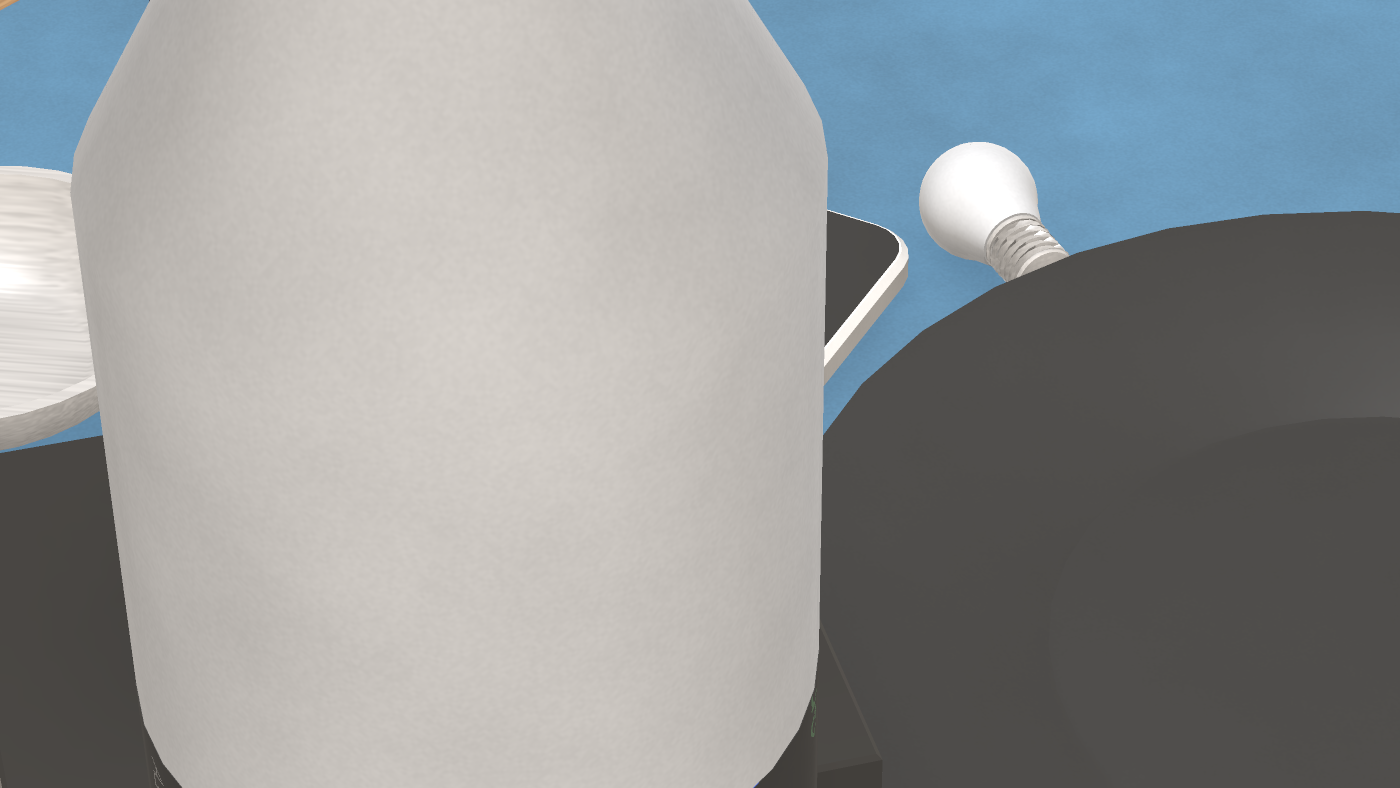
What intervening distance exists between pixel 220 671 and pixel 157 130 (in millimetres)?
68

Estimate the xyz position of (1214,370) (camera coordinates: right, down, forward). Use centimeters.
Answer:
(10.4, -0.5, 77.2)

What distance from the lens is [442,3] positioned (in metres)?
0.404

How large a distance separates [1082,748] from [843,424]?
88 millimetres

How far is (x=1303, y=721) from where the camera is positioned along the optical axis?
70.0 cm

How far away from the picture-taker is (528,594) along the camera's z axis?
0.431m

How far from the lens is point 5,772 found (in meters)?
0.600

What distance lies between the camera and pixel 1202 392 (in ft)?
2.522

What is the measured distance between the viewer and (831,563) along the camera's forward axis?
71.7 centimetres

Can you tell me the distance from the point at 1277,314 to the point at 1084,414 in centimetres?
5.1

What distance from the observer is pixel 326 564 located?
0.430 m

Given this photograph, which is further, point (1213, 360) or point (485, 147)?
point (1213, 360)

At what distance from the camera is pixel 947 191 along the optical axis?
0.801 metres

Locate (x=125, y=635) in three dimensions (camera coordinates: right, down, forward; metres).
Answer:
(-0.094, 0.039, 0.625)

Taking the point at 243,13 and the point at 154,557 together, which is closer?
the point at 243,13

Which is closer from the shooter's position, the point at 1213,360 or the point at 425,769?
the point at 425,769

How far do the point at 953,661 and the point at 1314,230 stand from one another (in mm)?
148
